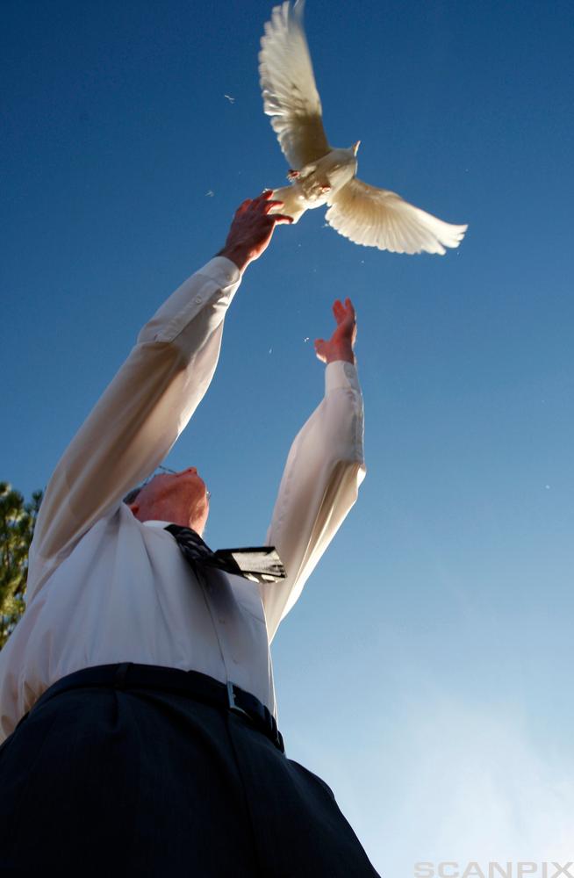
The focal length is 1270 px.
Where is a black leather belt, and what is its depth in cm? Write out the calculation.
Position in the image: (171, 683)
Edge pixels: (58, 680), (274, 717)
Apparent size = √((274 - 58)² + (717 - 680)²) = 219 px
Actual size ≈ 36.1 cm
Depth = focal length · actual size / apparent size = 1270 · 36.1 / 219 = 209.3 cm
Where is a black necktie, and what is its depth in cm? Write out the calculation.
Position in the image: (231, 557)
Edge pixels: (165, 528), (286, 574)
Apparent size = √((286 - 165)² + (574 - 528)²) = 129 px
Actual size ≈ 23.6 cm
Depth = focal length · actual size / apparent size = 1270 · 23.6 / 129 = 232.3 cm
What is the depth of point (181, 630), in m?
2.18
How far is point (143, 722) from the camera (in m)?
1.97
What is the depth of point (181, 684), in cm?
208.6
